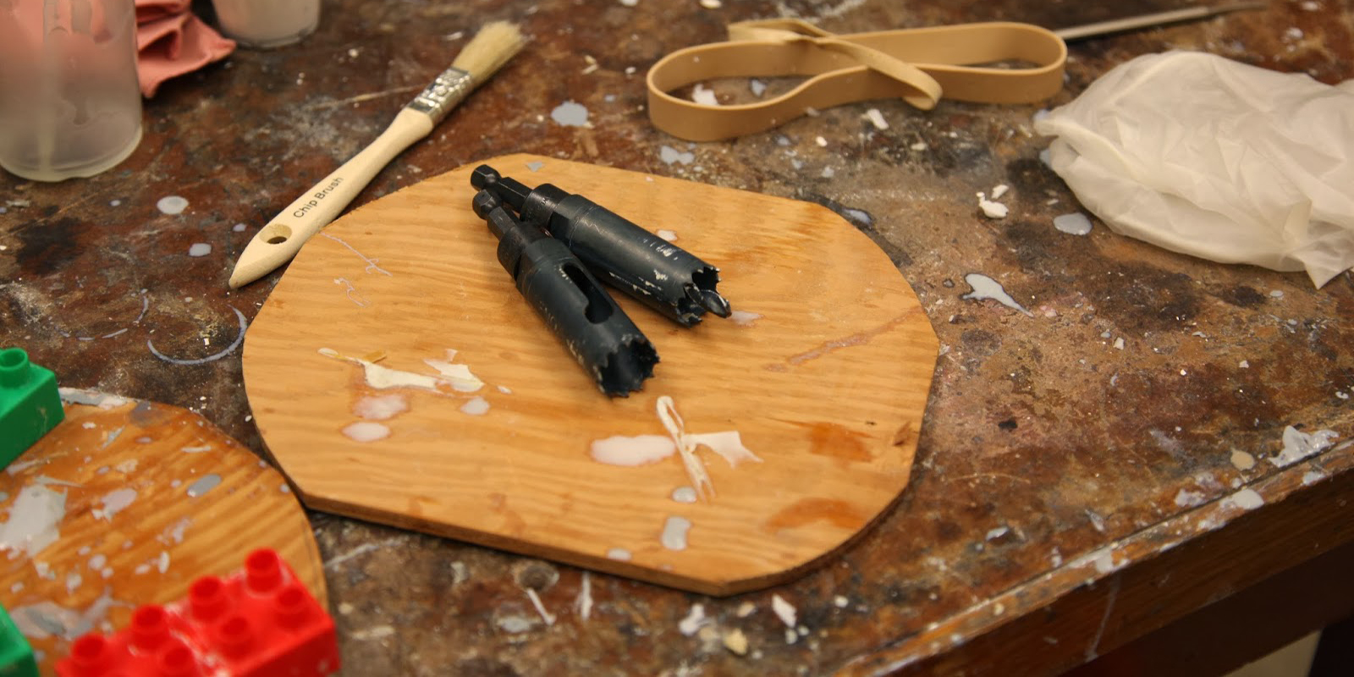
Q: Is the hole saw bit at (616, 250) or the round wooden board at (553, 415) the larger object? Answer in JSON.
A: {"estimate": "round wooden board"}
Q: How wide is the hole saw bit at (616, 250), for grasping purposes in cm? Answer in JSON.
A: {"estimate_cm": 2}
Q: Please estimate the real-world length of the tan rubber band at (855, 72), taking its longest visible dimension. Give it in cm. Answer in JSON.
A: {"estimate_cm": 18}
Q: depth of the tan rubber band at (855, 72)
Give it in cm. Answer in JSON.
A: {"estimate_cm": 77}
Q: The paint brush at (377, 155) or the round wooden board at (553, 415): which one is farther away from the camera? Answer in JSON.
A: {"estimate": "paint brush"}
